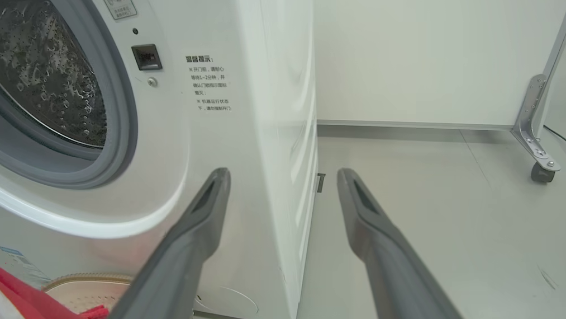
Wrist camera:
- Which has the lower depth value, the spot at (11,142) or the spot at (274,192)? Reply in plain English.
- Of the spot at (11,142) and the spot at (274,192), the camera is closer to the spot at (274,192).
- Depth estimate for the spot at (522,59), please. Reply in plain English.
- The depth of the spot at (522,59) is 72.7 cm.
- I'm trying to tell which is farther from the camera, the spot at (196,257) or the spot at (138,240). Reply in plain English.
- Between the spot at (196,257) and the spot at (138,240), the object deeper in the scene is the spot at (138,240).
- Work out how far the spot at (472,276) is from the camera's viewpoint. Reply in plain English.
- The estimated depth of the spot at (472,276) from the camera is 53.4 cm.
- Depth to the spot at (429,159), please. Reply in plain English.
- In this image, the depth of the spot at (429,159) is roughly 85.3 cm.
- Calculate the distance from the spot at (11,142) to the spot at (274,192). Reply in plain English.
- Taking depth into account, the spot at (11,142) and the spot at (274,192) are 39.2 cm apart.
